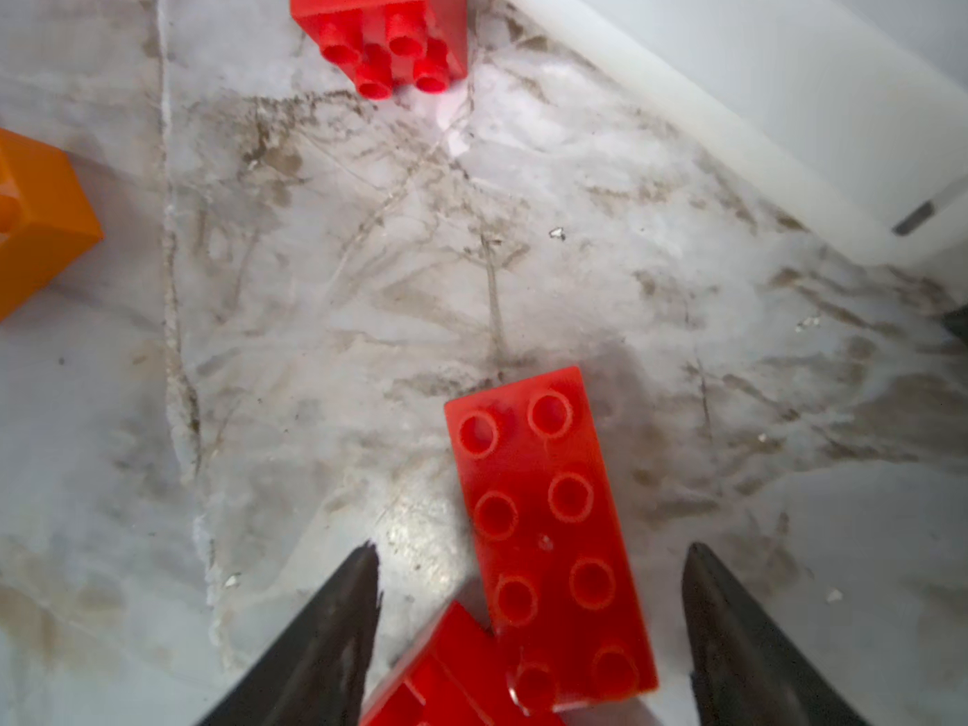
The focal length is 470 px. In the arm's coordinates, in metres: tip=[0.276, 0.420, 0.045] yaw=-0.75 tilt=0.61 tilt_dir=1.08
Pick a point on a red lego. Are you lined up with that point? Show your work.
Red lego: at (571, 634)
Where the gripper would land, going straight down: (529, 561)
Error right in the image ≈ 0.009 m
Error up in the image ≈ -0.014 m
Image right, in the arm's axes = (cos(yaw), sin(yaw)) = (cos(-0.75), sin(-0.75)) = (0.732, -0.682)
Image up, in the arm's axes = (-sin(yaw), cos(yaw)) = (0.682, 0.732)
Move = error right × image right + error up × image up = 0.009 × (0.732, -0.682) + (-0.014) × (0.682, 0.732) = (-0.003, -0.016) m
New position = tip + move = (0.276, 0.420) + (-0.003, -0.016) = (0.273, 0.404) m
Length of the move = √((-0.003)² + (-0.016)²) = 0.016 m
Lined up (within 0.02 m)? 0.016 < 0.02, so yes
